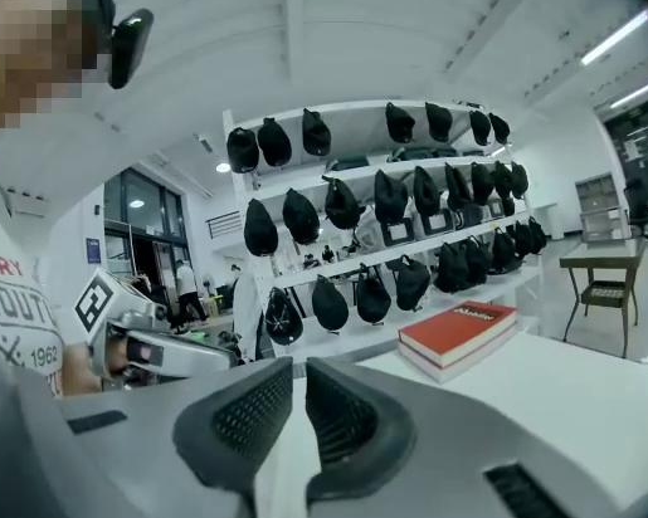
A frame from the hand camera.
Query: what is distance of point 251,225 to the camera
A) 0.73 m
B) 1.37 m
Result: A
Query: What's the z-distance of point 306,240 from the camera?
A) 1.76 m
B) 0.82 m
C) 3.75 m
D) 7.99 m
Result: B
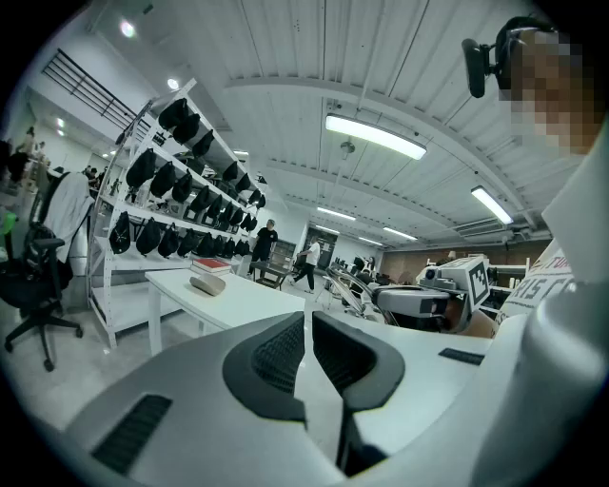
Query: what is distance of point 225,162 to the camera
A) 5.53 m
B) 2.85 m
C) 0.75 m
D) 1.46 m
Result: D
Query: What's the z-distance of point 393,161 from the camera?
A) 1.89 m
B) 3.56 m
Result: A
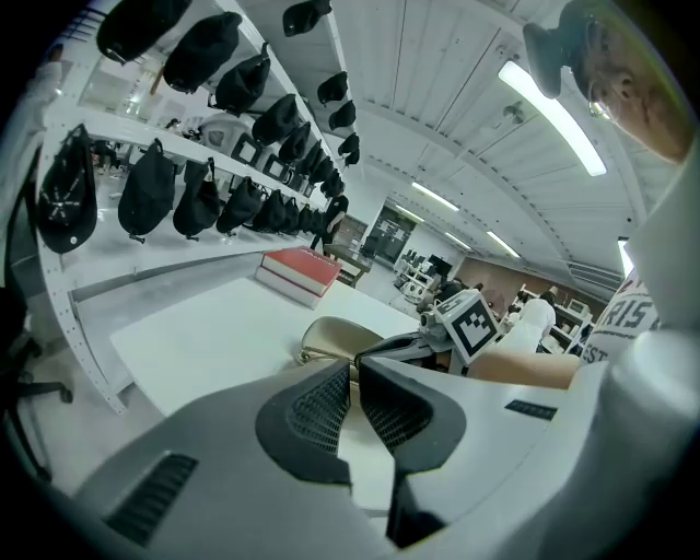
Query: what is distance of point 371,173 to the camera
A) 7.07 m
B) 2.09 m
C) 12.98 m
D) 3.85 m
Result: D
Query: What's the z-distance of point 220,163 from the camera?
A) 0.97 m
B) 0.27 m
C) 0.64 m
D) 0.42 m
Result: D
